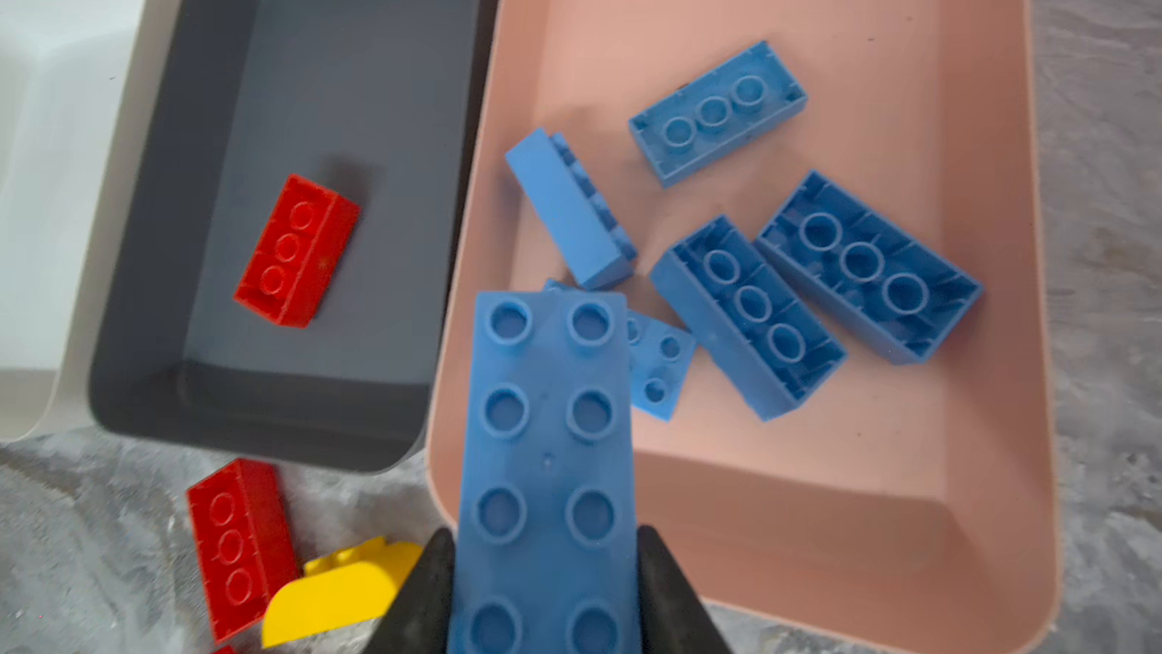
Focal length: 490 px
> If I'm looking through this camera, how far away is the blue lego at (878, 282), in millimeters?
169
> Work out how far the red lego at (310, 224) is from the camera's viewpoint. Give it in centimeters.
23.5
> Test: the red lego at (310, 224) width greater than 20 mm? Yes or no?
yes
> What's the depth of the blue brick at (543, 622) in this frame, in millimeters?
80
